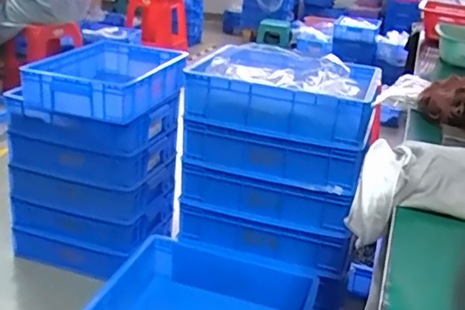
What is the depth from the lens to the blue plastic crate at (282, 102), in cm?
128.3
